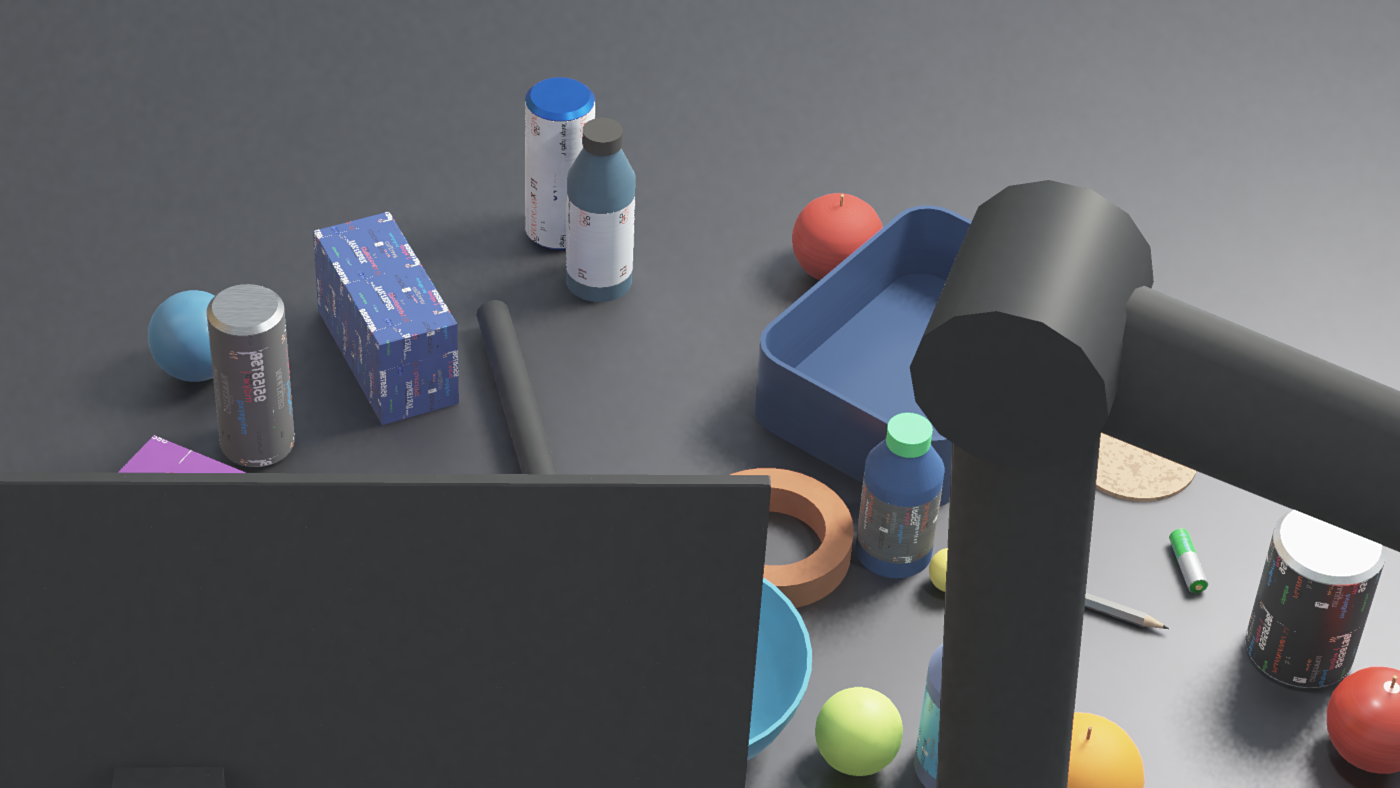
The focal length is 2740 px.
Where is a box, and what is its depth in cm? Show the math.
Position in the image: (386, 317)
Opposite edges: (336, 225), (438, 408)
Size in pixels = sqrt((438 - 336)^2 + (408 - 225)^2) = 210 px
True size ≈ 15.9 cm
Distance from the camera = focal length * true size / size in pixels = 2740 * 15.9 / 210 = 207.5 cm
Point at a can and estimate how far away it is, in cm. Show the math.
Position in the image: (251, 375)
Opposite edges: (213, 379), (288, 371)
Size in pixels = sqrt((288 - 213)^2 + (379 - 371)^2) = 75 px
True size ≈ 5.2 cm
Distance from the camera = focal length * true size / size in pixels = 2740 * 5.2 / 75 = 190.0 cm
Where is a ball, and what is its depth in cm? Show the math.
Position in the image: (858, 731)
Opposite edges: (815, 732), (902, 732)
Size in pixels = 902 - 815 = 87 px
True size ≈ 5.5 cm
Distance from the camera = focal length * true size / size in pixels = 2740 * 5.5 / 87 = 173.2 cm
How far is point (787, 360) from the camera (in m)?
2.04
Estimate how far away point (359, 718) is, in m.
1.38
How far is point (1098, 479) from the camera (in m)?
1.98
